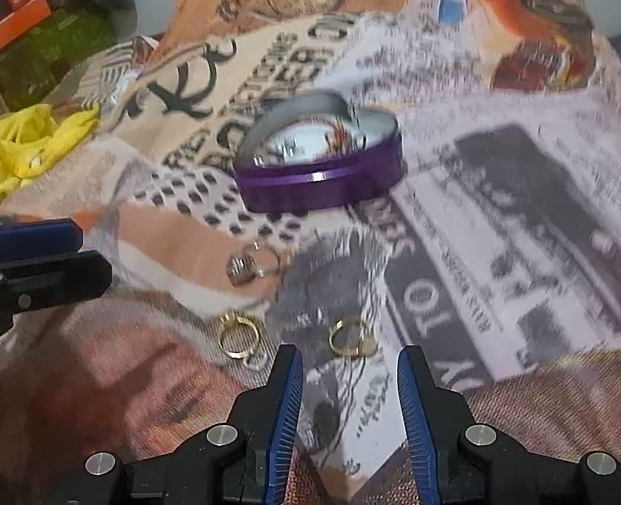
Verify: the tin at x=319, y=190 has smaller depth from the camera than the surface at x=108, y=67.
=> Yes.
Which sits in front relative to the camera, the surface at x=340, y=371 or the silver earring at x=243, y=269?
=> The surface at x=340, y=371.
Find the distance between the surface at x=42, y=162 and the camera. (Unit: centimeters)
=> About 50.8 cm.
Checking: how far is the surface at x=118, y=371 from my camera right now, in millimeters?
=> About 169 mm.
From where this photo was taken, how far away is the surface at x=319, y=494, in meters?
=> About 0.125 m.
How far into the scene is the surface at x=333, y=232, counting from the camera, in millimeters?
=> About 216 mm.
